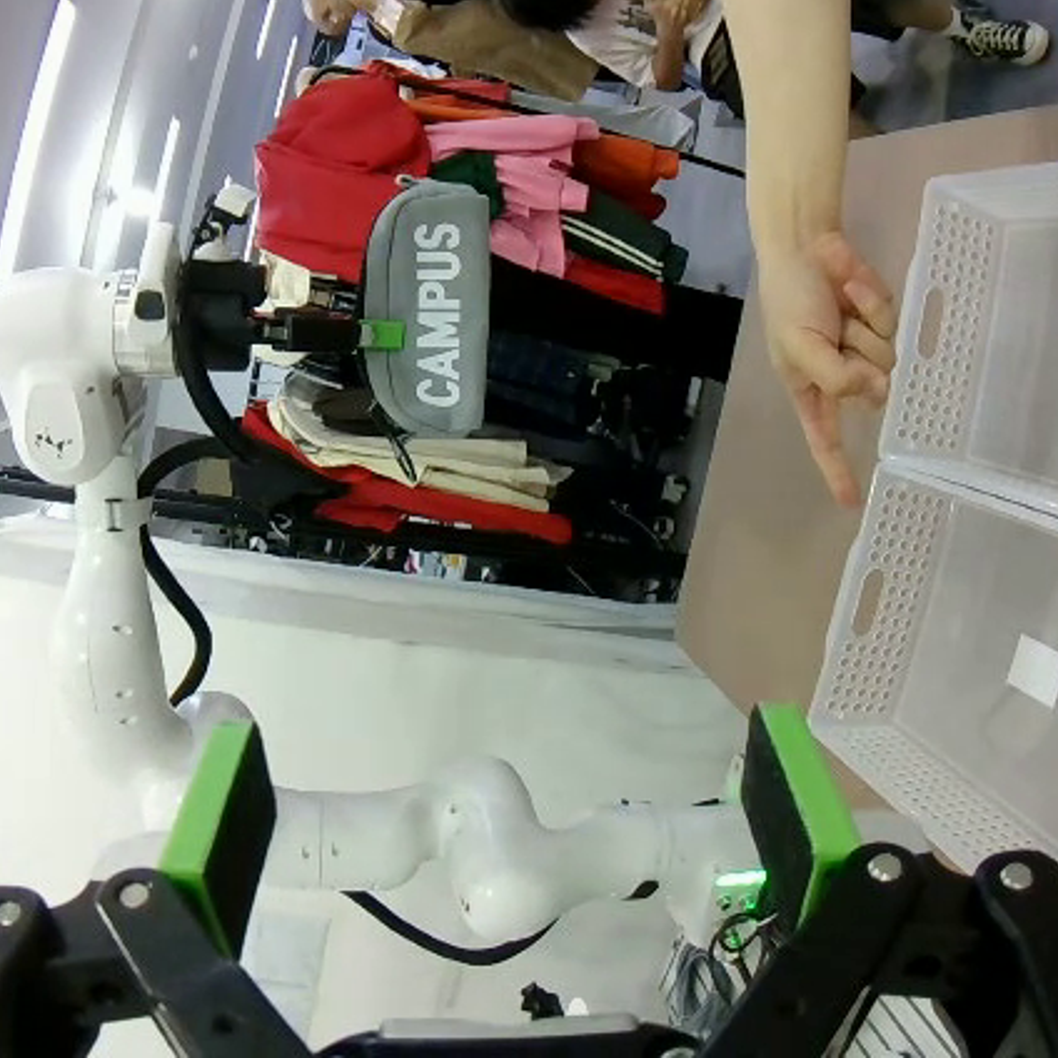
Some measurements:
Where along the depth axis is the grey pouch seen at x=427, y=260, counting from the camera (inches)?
27.8 in.
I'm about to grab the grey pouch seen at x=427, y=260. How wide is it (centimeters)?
9.9 cm.
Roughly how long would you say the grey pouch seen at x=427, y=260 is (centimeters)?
20.5 cm.
